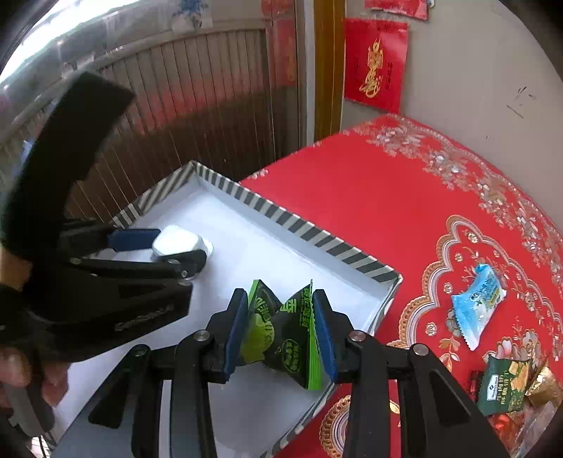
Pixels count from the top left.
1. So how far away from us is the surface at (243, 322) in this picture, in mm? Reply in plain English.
From the viewpoint of this photo, the surface at (243, 322) is 98 millimetres away.
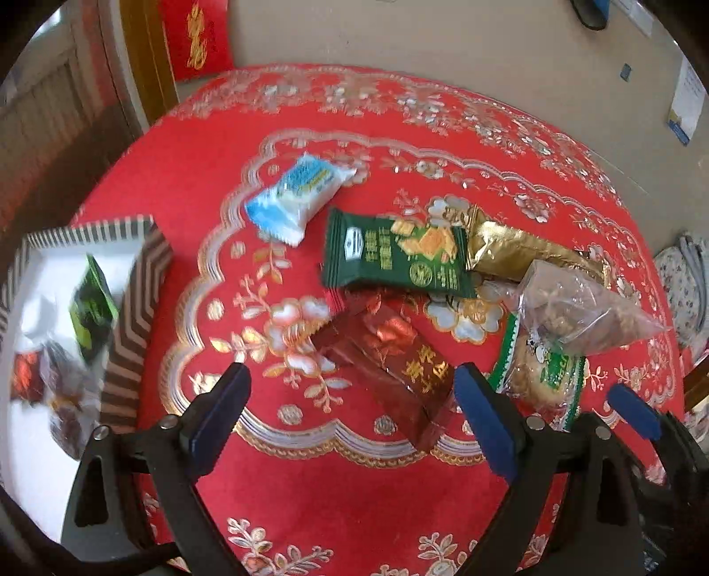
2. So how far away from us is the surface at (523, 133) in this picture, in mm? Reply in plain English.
From the viewpoint of this photo, the surface at (523, 133) is 327 millimetres away.
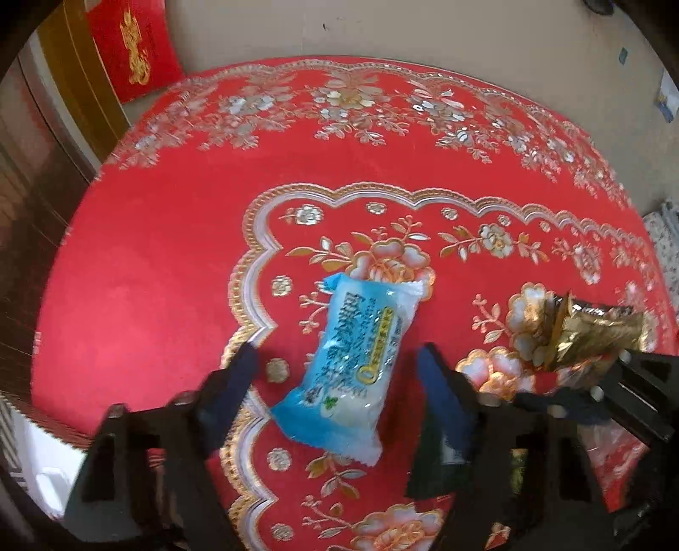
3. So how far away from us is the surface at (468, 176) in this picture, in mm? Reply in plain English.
From the viewpoint of this photo, the surface at (468, 176) is 177 millimetres away.
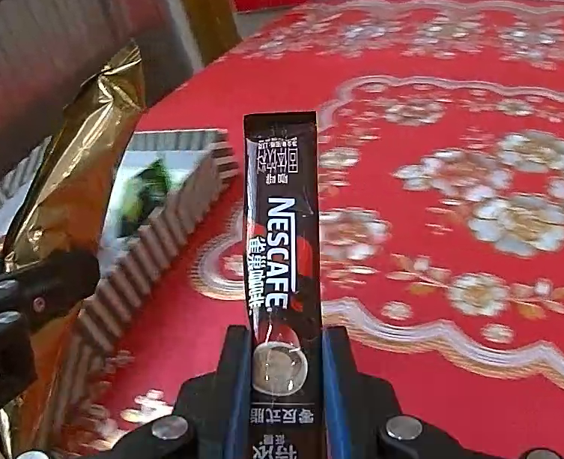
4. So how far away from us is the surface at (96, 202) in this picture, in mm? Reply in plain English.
From the viewpoint of this photo, the surface at (96, 202) is 169 millimetres away.
